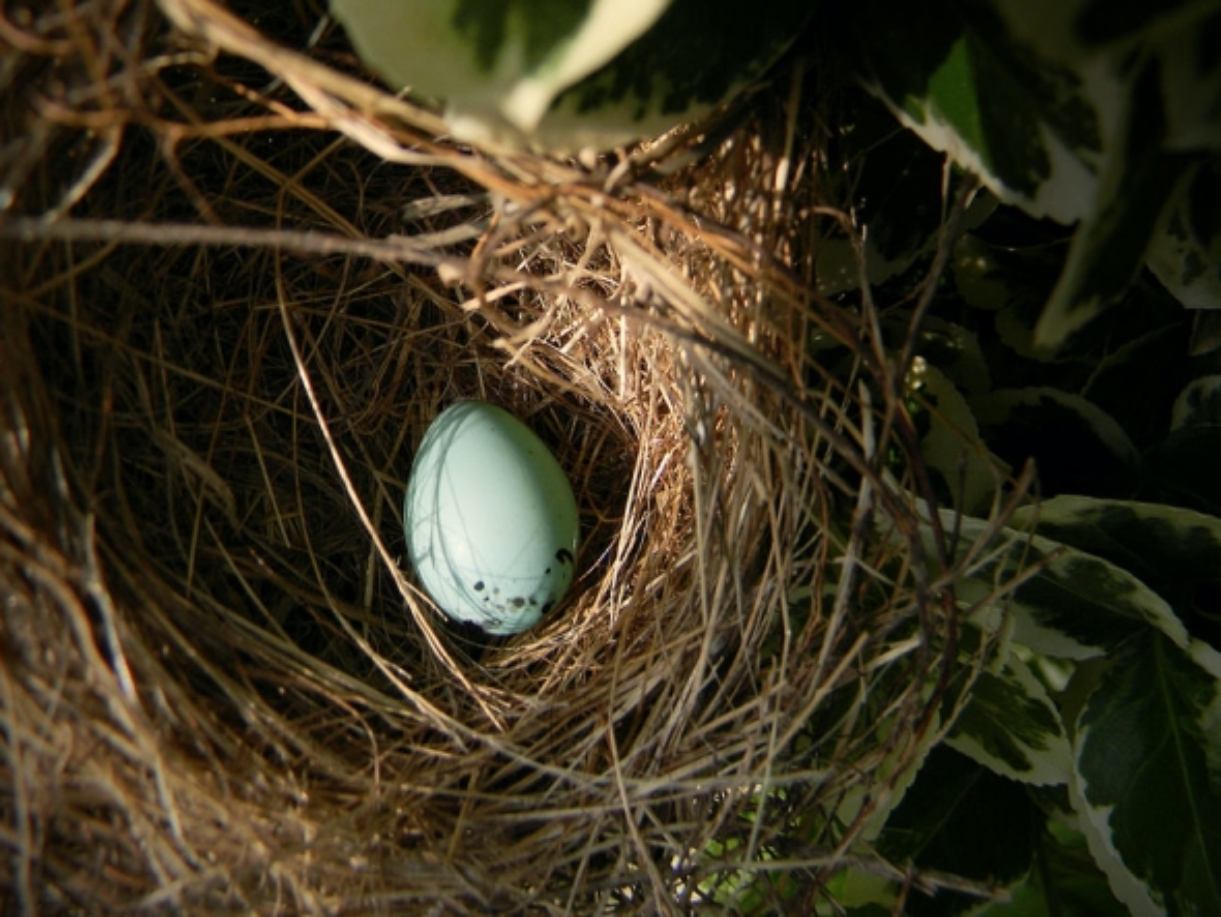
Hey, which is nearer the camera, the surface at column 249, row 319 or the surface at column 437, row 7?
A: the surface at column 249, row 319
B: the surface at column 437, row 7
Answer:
B
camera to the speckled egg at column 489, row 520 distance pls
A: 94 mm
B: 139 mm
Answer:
B
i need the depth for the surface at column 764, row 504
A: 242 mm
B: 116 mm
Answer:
B
